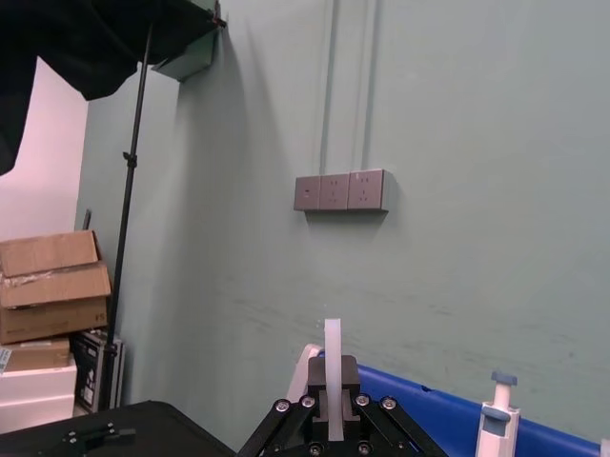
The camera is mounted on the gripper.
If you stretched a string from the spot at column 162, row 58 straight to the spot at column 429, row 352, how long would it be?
1.160 m
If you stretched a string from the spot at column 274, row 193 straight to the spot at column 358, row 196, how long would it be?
0.325 m
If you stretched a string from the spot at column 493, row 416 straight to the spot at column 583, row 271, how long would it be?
0.430 m
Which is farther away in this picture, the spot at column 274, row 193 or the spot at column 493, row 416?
the spot at column 274, row 193
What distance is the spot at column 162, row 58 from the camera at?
1.194 m
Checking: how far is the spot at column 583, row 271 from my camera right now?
0.579 m
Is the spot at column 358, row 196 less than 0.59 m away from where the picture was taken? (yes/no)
no
